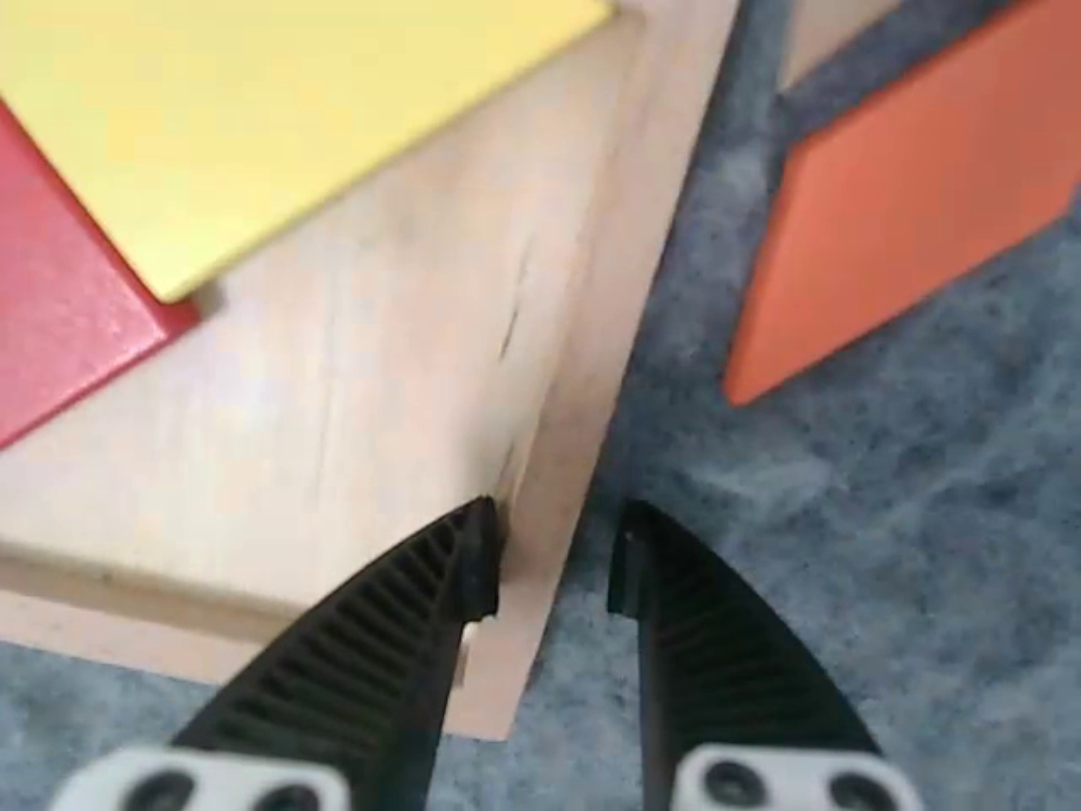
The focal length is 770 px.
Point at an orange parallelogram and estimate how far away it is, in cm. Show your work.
Pixel: (914, 203)
Edges: (849, 112), (952, 277)
Size in pixels = √((952 − 849)² + (277 − 112)²) = 195 px
True size ≈ 2.6 cm
Depth = focal length × true size / size in pixels = 770 × 2.6 / 195 = 10.3 cm
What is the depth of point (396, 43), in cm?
9.3
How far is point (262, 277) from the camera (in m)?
0.11
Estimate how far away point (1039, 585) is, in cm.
12.8
